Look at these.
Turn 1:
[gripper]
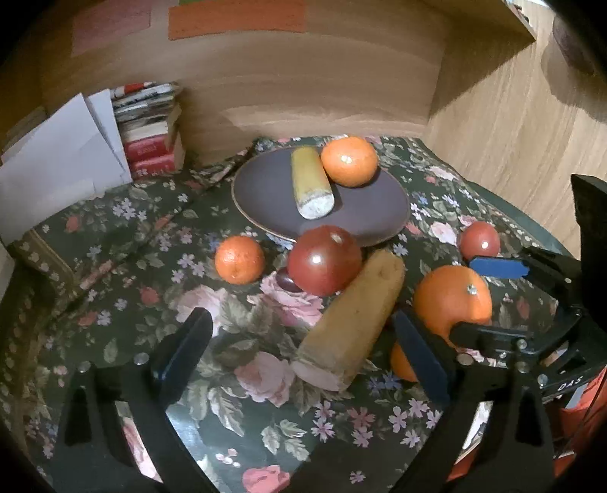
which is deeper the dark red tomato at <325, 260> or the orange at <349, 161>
Of the dark red tomato at <325, 260> and the orange at <349, 161>, the one sitting further away is the orange.
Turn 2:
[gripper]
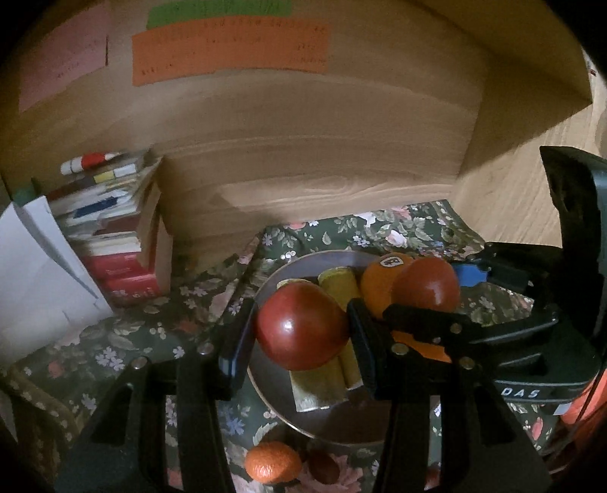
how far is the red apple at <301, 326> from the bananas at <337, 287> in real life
The segment joining the bananas at <337, 287> and the red apple at <301, 326> has a length of 11.0 cm.
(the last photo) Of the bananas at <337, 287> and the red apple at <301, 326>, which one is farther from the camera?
Of the red apple at <301, 326> and the bananas at <337, 287>, the one sitting further away is the bananas.
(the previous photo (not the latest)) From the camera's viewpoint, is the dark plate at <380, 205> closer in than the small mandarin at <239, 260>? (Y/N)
N
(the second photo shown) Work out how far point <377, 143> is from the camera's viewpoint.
Point <377, 143> is at a depth of 29.0 cm.
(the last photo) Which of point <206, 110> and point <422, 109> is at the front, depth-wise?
Looking at point <206, 110> and point <422, 109>, what sits nearer the lens is point <206, 110>.
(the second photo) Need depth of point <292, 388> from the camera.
The z-distance from the camera to point <292, 388> is 15.4 cm.
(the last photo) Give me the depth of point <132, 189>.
From the lens, point <132, 189> is about 13.5 cm away.
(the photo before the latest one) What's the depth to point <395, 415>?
Along the camera's viewing axis, point <395, 415> is 10.5 cm out.
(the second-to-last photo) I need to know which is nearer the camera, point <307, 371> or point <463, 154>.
In the comparison between point <307, 371> and point <463, 154>, the closer to the camera is point <307, 371>.
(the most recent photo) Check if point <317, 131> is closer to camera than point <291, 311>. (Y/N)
N
